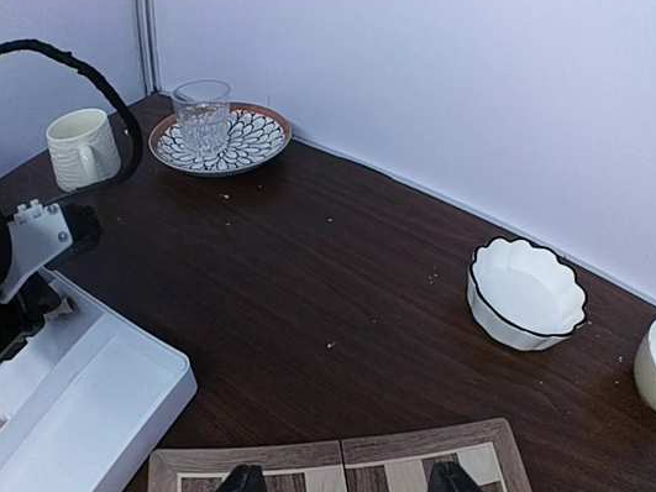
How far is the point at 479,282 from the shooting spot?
1.400 feet

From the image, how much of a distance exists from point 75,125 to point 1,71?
0.662 feet

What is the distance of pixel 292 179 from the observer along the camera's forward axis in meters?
0.57

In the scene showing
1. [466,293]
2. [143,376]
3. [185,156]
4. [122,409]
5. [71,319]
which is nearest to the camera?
[122,409]

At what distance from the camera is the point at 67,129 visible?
0.51 m

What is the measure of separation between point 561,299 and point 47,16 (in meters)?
0.87

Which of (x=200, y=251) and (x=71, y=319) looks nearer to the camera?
(x=71, y=319)

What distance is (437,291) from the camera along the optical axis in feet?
1.46

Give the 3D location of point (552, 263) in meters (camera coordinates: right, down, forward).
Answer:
(0.257, 0.019, 0.433)

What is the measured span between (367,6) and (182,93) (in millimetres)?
284

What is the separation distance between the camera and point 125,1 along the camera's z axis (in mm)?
648

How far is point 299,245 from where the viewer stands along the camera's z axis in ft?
1.55

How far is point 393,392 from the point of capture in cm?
34.9

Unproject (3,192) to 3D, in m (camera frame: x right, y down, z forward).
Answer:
(-0.497, -0.087, 0.505)

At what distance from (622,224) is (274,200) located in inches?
18.28

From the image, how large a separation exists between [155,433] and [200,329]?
0.12 m

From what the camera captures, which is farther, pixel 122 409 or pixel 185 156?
pixel 185 156

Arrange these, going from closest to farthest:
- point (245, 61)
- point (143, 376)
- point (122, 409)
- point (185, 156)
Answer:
point (122, 409)
point (143, 376)
point (185, 156)
point (245, 61)

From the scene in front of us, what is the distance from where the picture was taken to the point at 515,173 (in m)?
0.52

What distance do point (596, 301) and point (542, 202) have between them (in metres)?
0.15

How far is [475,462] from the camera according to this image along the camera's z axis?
279mm

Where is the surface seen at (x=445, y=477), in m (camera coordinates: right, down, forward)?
(0.026, 0.052, 0.082)
